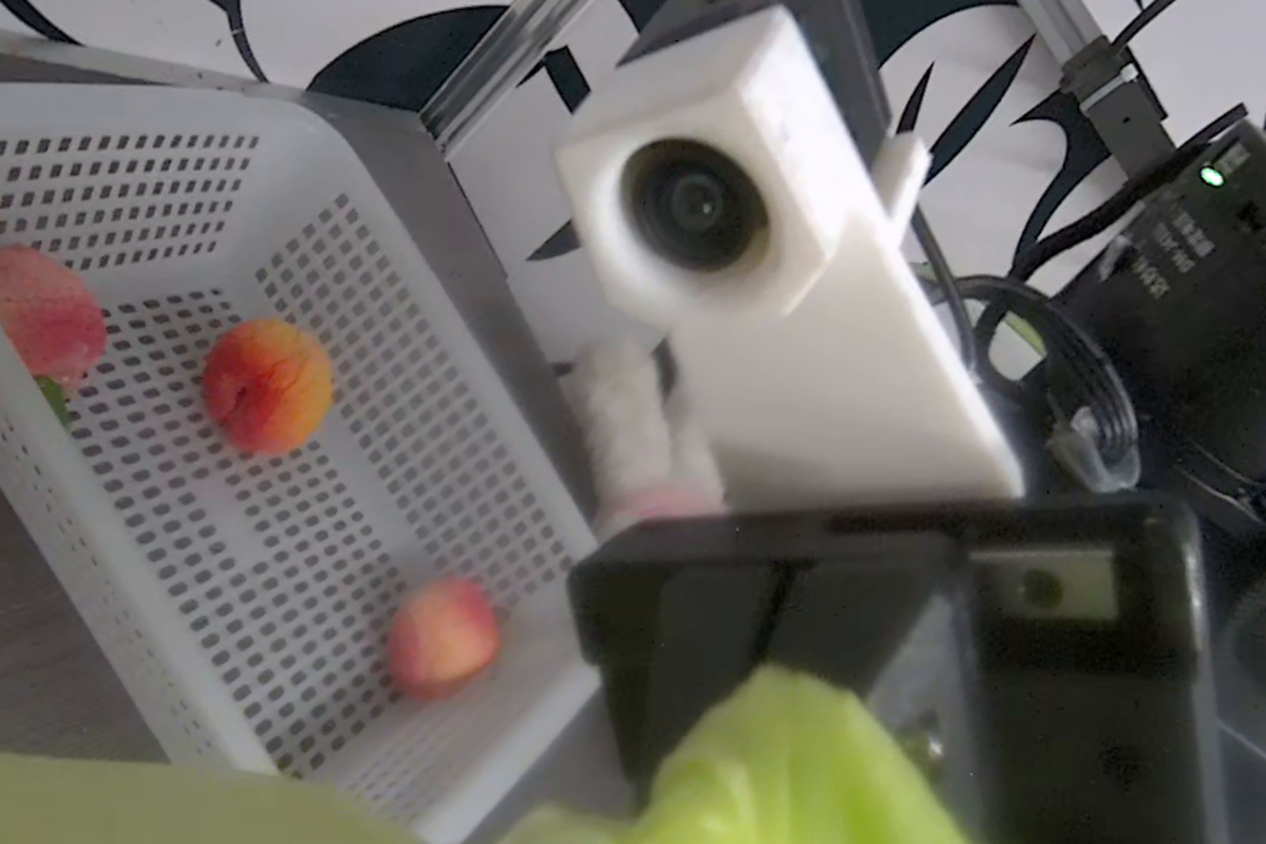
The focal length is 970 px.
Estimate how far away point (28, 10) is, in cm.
58.9
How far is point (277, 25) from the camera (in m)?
0.712
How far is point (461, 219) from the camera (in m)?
0.847
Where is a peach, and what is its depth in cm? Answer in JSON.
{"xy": [272, 373], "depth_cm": 51.0}
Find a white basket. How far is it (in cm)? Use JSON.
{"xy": [235, 566], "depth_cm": 50.8}
